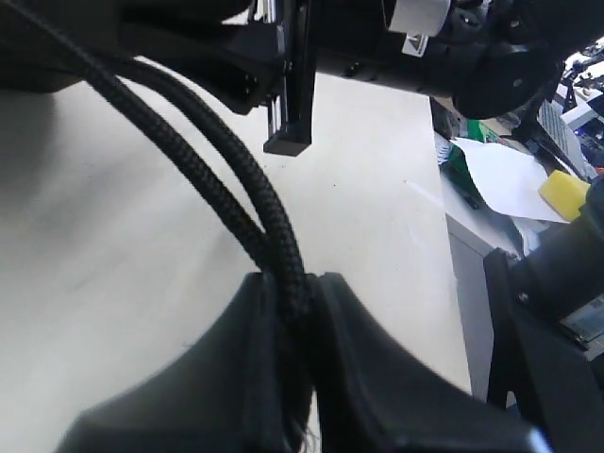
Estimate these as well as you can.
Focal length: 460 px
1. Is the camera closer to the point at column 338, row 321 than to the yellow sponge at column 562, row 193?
yes
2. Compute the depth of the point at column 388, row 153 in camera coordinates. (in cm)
59.8 centimeters
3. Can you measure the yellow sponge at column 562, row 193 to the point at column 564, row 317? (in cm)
65.4 centimeters
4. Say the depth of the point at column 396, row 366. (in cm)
7.6 centimeters
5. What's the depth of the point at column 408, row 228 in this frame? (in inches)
19.3 inches
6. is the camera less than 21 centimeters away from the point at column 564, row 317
no
